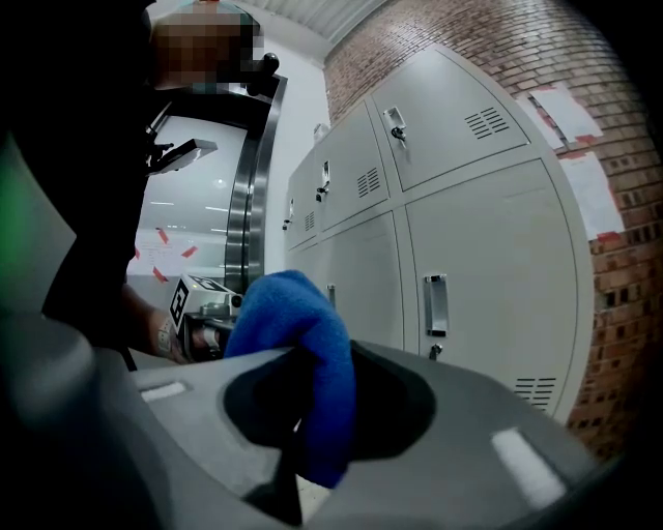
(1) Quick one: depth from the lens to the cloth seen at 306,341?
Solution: 7.9 centimetres
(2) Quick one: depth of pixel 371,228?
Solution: 35.6 centimetres
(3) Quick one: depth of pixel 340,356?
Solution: 7.7 centimetres
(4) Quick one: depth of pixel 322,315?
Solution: 8.1 centimetres
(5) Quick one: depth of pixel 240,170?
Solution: 82.9 centimetres
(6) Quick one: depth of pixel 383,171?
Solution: 33.1 centimetres
